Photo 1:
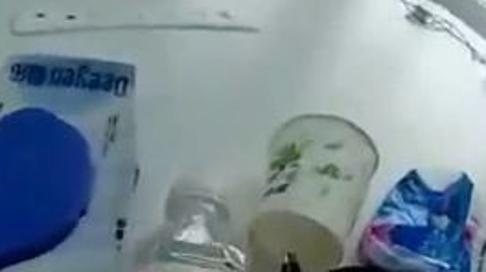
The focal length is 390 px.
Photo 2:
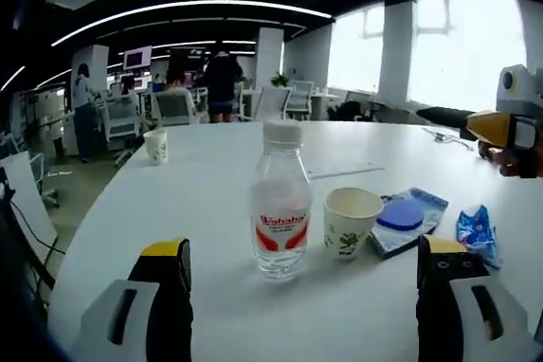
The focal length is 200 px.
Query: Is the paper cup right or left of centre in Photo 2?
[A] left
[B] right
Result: A
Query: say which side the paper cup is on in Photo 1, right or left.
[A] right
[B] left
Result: A
